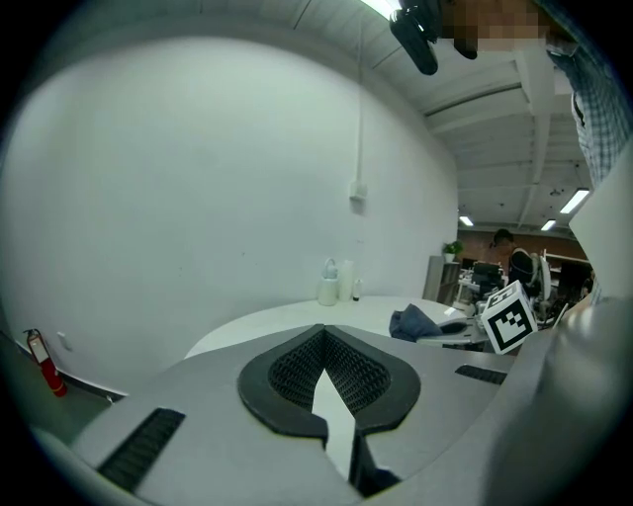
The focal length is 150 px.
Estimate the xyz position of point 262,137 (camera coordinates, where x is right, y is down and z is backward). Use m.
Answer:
(-0.236, -0.482, -0.510)

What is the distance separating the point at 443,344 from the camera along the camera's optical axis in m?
0.17

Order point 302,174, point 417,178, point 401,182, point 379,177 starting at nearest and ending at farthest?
point 302,174 < point 379,177 < point 401,182 < point 417,178

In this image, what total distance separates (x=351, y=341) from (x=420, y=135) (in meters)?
1.77

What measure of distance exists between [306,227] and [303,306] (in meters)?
0.35

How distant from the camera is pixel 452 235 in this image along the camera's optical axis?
5.060 ft

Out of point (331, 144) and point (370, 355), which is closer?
point (370, 355)

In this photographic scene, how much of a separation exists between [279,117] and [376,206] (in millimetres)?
688

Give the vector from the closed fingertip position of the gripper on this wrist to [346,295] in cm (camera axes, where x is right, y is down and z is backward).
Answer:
(12.8, 15.6, -61.5)

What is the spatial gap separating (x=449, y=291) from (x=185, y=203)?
7.629ft

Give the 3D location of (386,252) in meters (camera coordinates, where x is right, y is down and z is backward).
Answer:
(0.431, -0.005, -0.917)

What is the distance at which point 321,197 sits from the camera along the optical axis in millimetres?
671

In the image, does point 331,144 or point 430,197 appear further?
point 430,197

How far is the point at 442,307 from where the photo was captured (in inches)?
27.08

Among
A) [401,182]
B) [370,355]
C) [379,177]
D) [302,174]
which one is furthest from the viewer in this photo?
[401,182]

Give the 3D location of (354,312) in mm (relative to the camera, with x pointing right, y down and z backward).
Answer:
(155, 263, -623)

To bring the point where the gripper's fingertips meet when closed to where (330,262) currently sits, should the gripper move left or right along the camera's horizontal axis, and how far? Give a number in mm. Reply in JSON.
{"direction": "right", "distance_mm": 45}

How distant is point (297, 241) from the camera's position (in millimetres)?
643

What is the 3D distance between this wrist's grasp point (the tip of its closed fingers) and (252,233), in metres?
0.54

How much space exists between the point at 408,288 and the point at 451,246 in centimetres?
82.1

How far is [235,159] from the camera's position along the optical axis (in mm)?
482

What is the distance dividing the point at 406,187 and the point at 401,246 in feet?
1.45

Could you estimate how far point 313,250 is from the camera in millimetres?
683

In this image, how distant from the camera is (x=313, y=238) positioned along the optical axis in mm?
676

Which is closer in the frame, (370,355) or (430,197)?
(370,355)

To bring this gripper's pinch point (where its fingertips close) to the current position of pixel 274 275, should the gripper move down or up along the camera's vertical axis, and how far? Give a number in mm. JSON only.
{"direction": "down", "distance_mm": 40}

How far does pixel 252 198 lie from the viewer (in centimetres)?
53.8
